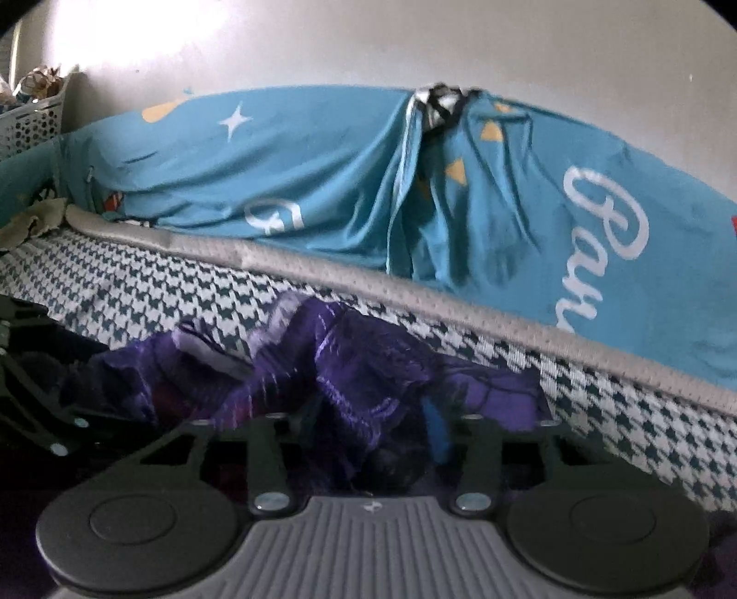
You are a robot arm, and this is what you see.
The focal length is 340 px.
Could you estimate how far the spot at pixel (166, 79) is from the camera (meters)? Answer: 0.379 m
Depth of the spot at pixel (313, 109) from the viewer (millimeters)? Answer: 273 mm
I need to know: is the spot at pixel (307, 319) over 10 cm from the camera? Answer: yes
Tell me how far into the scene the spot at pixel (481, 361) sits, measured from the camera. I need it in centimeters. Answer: 22.4 cm
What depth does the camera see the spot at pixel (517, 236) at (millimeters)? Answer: 242 mm
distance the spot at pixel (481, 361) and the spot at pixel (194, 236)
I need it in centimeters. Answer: 32.0 cm
